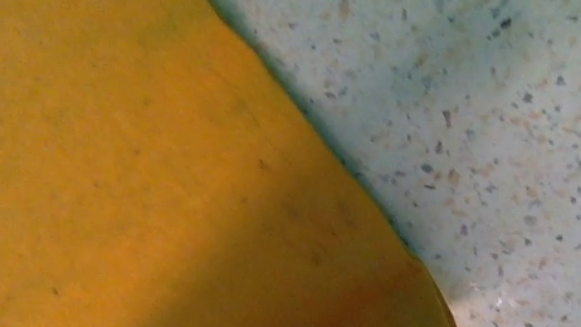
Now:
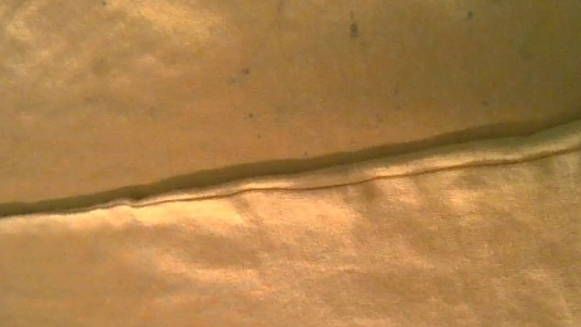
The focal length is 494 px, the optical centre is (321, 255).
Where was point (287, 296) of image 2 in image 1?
out of view
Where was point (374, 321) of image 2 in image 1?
out of view
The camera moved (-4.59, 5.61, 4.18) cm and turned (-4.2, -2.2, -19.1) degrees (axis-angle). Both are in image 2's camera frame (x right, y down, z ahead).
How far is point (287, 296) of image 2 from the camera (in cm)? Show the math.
Match in image 1: out of view, so can't triangulate
Estimated depth: about 18.4 cm
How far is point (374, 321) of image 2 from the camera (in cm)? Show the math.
Match in image 1: out of view, so can't triangulate
Estimated depth: about 17.2 cm
